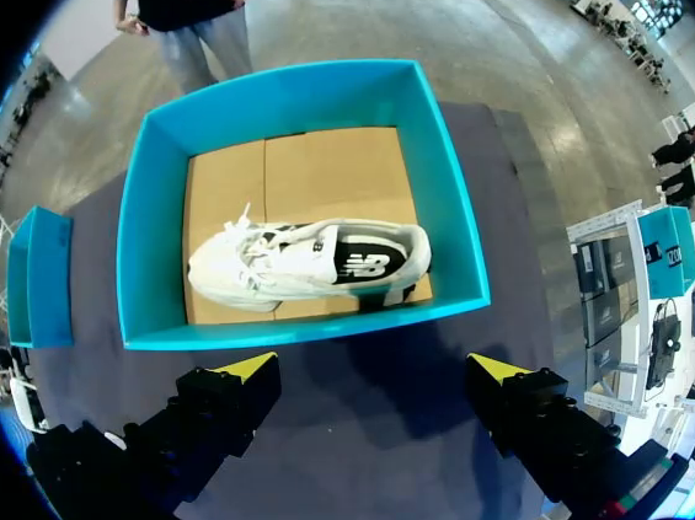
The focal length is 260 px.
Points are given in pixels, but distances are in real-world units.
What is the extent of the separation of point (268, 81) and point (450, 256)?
0.982ft

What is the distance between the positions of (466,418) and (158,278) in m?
0.48

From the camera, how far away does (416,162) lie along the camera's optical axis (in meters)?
0.32

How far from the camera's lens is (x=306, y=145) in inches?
14.43

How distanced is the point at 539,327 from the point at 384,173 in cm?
35.5

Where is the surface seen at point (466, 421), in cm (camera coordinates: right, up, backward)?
(17.5, -24.6, -30.6)

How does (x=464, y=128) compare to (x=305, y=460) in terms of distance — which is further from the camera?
(x=464, y=128)

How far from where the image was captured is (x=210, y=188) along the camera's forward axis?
1.161 feet

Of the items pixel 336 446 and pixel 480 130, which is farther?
pixel 480 130

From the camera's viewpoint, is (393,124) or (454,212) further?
(393,124)

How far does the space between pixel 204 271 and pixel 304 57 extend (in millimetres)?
1800

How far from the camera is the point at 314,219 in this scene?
350 mm

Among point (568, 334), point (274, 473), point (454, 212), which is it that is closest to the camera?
point (454, 212)

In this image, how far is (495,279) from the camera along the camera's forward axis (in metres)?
0.34

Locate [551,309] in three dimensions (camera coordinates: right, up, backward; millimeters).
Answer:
(348, -85, -338)

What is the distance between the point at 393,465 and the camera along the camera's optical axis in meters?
0.29

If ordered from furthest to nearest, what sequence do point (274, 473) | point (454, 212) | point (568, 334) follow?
point (568, 334) → point (274, 473) → point (454, 212)

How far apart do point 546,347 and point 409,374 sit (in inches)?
9.95

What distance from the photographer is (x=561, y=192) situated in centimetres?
123.8

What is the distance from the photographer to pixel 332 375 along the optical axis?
31.9cm

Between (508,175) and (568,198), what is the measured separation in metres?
1.50

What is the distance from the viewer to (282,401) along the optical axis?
1.021 ft

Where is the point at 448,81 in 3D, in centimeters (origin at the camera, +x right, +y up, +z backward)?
(64.7, 122.3, -135.4)
